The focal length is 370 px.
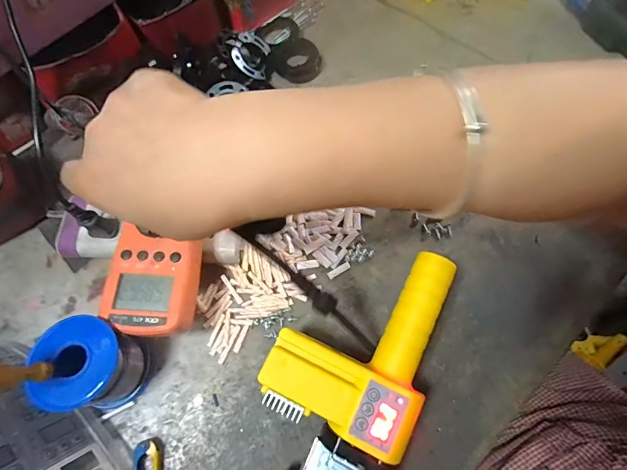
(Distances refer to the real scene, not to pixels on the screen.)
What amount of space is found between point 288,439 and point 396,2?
54.9 centimetres

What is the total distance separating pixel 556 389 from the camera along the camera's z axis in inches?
17.89

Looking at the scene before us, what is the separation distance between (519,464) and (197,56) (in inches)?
22.90

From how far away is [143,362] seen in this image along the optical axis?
1.056ft

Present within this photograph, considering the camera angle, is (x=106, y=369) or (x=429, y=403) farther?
(x=429, y=403)

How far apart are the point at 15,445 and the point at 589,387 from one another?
58.4 centimetres

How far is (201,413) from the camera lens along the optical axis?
0.306 m

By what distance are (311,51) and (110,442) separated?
455 mm

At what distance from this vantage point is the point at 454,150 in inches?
5.81

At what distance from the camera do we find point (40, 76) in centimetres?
35.2

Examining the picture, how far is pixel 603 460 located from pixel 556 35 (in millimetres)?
494

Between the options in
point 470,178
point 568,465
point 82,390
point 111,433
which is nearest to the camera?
point 470,178

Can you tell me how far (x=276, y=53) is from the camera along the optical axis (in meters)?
0.452

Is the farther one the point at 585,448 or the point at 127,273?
the point at 585,448

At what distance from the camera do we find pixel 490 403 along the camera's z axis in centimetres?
30.2

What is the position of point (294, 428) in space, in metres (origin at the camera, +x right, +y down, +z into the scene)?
(-0.015, 0.158, 0.299)

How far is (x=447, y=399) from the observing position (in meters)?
0.303

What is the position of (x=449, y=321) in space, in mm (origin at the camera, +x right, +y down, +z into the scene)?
(121, 77, 326)

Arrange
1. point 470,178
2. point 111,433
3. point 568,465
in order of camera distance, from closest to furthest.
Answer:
point 470,178
point 111,433
point 568,465

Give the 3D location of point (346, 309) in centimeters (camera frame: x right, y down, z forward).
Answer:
(3.0, 6.8, 33.4)

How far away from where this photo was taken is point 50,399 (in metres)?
0.255

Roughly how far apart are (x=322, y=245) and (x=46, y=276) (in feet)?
0.903

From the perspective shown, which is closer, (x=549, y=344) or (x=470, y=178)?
(x=470, y=178)
